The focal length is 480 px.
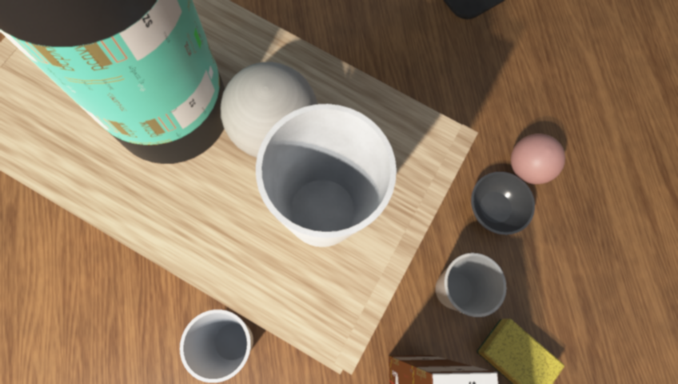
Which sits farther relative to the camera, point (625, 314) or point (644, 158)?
point (644, 158)

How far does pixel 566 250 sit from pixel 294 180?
18.91 inches

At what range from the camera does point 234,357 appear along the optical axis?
591 mm

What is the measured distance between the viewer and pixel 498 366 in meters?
0.582

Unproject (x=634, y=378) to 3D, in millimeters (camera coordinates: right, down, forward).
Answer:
(380, 240, 614)

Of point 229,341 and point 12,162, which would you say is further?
point 229,341

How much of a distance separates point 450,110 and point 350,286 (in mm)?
437

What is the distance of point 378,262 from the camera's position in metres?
0.342

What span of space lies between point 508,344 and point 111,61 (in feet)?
1.774

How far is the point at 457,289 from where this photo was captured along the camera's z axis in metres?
0.628

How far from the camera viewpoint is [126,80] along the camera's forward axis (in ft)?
0.779

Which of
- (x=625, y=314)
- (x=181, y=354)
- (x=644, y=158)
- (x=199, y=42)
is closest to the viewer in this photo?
(x=199, y=42)

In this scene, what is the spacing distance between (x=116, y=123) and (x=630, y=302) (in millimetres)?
660

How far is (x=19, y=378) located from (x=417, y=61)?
67.2 centimetres

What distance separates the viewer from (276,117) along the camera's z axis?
0.988ft

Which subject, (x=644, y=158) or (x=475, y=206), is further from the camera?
(x=644, y=158)

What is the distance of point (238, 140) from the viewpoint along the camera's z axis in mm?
315

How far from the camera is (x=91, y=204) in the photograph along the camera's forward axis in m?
0.342

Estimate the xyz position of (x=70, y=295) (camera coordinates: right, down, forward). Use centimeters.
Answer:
(-33.9, 13.1, 60.3)

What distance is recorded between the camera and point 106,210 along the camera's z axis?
341 millimetres

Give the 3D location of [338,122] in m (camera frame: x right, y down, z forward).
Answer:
(0.000, -0.040, 0.273)

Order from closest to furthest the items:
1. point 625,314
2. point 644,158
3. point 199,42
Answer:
point 199,42, point 625,314, point 644,158

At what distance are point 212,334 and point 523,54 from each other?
601 millimetres
